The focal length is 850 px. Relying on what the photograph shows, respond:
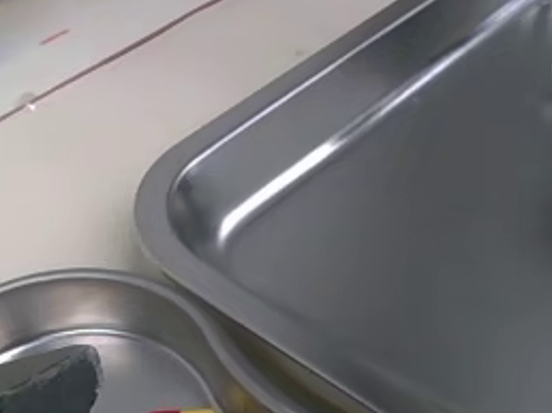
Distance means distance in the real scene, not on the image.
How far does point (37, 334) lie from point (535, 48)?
251 millimetres

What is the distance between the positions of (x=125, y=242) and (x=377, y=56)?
0.136 meters

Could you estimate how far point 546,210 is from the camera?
0.297 metres

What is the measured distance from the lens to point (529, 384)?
0.781 ft

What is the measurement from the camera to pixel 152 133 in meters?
0.335

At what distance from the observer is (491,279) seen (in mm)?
273

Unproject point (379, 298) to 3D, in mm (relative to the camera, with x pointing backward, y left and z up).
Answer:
(-268, -34, -30)

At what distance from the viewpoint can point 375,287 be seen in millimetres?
271

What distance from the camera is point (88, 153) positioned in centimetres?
32.8

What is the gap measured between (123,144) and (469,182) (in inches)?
5.21

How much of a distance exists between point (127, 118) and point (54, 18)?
0.094 metres

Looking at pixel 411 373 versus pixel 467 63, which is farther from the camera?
pixel 467 63

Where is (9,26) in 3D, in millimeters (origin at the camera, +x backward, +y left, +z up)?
(-404, 122, 81)

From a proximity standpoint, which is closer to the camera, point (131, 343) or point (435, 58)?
point (131, 343)

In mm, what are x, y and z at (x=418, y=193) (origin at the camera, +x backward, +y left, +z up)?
(-307, -52, 4)

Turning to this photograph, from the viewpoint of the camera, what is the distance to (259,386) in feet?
0.719

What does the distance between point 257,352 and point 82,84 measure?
0.176m

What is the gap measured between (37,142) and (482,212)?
0.563 ft

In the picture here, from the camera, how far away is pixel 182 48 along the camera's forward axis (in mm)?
383

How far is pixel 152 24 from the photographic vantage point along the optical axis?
40.0cm

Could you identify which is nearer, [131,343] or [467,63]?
[131,343]
